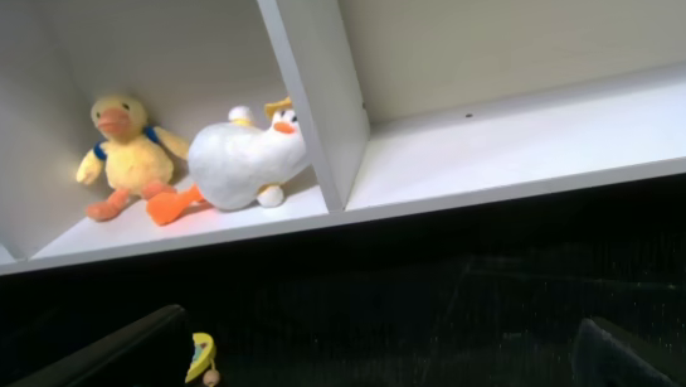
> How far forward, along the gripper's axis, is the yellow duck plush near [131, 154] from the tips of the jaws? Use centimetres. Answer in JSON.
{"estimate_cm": 31.7}
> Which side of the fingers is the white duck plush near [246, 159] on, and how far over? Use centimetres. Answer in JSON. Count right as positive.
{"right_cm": -12.2}
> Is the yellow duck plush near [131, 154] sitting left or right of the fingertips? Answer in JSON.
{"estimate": "left"}
